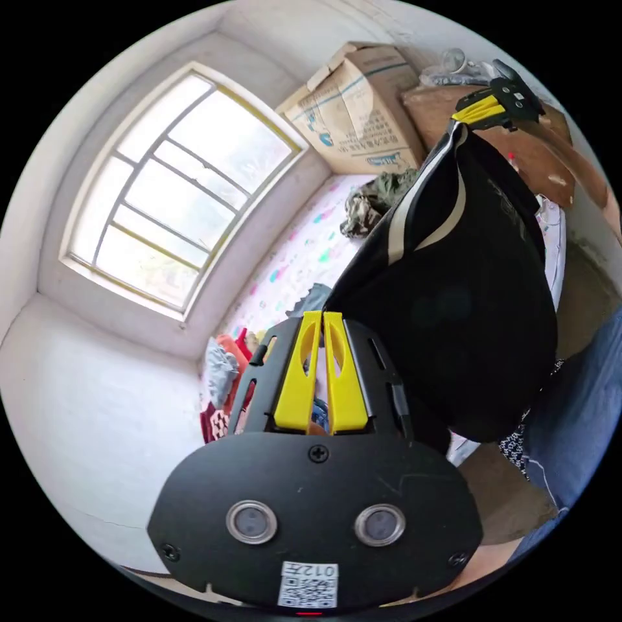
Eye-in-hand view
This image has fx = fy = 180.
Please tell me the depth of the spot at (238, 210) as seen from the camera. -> 188.5 centimetres
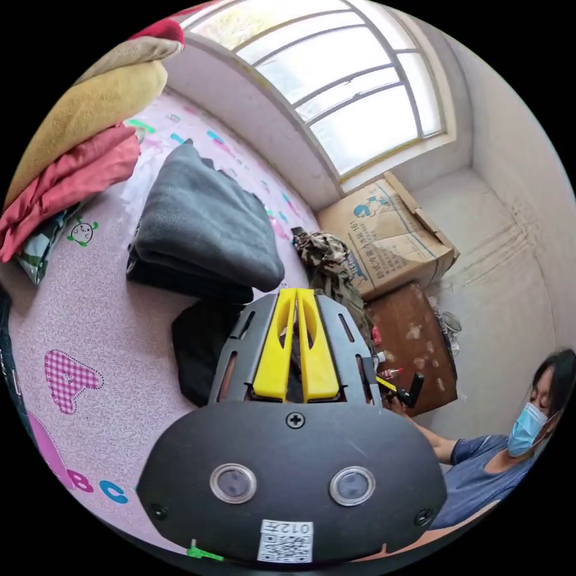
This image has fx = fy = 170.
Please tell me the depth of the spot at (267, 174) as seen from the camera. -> 120.5 centimetres
